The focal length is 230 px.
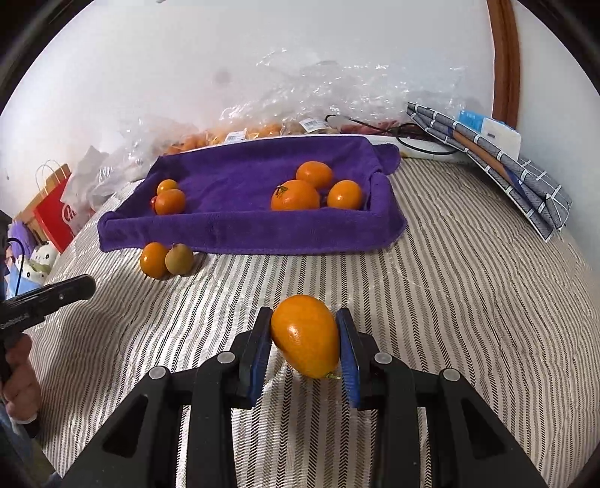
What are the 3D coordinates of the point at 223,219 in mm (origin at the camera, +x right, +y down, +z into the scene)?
(-67, -29, 180)

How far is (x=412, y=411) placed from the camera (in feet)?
0.16

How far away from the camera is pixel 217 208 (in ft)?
0.82

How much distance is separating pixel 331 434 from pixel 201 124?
0.61 m

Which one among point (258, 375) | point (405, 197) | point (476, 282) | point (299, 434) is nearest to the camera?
point (258, 375)

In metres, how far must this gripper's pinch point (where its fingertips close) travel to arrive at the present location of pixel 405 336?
0.06

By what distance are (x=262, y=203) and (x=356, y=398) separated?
8.56 inches

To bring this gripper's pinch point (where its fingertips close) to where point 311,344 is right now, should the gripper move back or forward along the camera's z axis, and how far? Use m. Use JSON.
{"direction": "back", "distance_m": 0.037}

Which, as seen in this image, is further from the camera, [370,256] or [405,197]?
[405,197]

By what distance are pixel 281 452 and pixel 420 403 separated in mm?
78

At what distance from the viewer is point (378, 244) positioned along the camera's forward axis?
173 mm

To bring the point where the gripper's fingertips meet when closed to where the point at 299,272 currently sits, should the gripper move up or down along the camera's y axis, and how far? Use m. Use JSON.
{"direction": "up", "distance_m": 0.023}

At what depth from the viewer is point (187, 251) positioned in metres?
0.18

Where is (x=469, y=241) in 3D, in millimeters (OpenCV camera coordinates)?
(158, -13, 181)

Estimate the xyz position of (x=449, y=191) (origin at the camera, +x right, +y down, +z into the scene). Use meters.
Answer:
(0.190, -0.084, 0.251)

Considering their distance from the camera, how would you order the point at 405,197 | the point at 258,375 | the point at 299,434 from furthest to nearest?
the point at 405,197 → the point at 299,434 → the point at 258,375

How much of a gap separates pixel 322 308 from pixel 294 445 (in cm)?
7.7

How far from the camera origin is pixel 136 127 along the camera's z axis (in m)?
0.29

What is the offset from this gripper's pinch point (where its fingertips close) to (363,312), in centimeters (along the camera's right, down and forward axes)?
(3.8, 0.1, 1.8)

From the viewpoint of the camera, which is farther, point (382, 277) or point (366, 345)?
point (382, 277)

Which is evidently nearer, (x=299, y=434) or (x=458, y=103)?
(x=299, y=434)

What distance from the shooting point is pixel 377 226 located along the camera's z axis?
0.543ft

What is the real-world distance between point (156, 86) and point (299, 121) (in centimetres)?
41.7

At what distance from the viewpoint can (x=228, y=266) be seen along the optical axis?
190 mm

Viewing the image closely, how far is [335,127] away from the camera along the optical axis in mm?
389

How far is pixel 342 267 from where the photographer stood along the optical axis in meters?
0.18

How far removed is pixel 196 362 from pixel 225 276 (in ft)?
0.25
